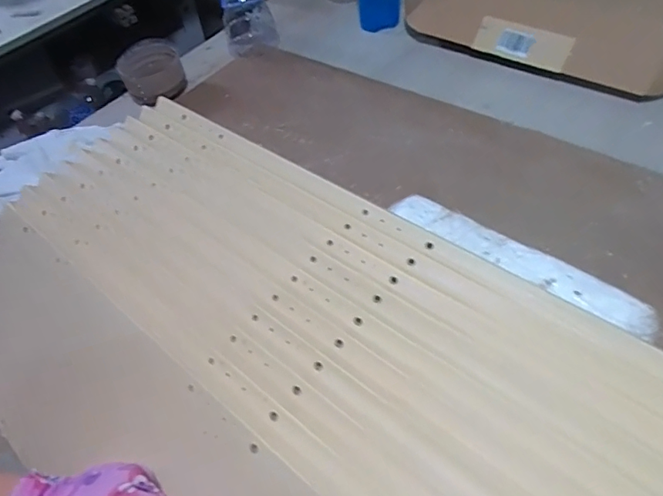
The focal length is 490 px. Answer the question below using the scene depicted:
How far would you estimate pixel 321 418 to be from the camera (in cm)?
31.3

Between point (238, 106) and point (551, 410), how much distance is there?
669 mm

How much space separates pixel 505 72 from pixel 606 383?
59.4 cm

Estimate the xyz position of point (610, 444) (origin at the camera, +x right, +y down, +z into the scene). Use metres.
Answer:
(0.161, 0.114, 0.291)

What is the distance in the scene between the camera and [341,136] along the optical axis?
28.56 inches

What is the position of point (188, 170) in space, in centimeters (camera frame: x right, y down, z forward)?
(-14.5, -7.8, 48.2)

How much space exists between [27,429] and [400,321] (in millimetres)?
374

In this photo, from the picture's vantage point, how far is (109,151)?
0.514 metres

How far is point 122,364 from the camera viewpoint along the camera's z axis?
390 mm

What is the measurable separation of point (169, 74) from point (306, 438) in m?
0.708

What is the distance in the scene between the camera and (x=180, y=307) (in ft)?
1.247

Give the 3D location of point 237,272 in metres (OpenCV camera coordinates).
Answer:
(-0.078, 0.020, 0.395)

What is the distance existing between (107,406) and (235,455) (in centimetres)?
15.9

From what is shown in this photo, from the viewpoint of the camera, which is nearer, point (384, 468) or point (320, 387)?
point (384, 468)

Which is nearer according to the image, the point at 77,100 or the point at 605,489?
the point at 605,489

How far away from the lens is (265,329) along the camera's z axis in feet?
1.167

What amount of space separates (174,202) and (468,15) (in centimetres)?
61.0

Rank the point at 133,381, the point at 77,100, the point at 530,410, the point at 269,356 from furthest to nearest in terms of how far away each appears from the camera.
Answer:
1. the point at 77,100
2. the point at 133,381
3. the point at 269,356
4. the point at 530,410

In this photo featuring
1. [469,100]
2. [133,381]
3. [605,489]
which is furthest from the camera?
[469,100]

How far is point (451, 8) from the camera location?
82.7 cm

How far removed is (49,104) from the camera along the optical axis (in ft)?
5.407

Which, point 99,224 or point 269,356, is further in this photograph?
point 99,224

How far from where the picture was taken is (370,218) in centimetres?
41.5
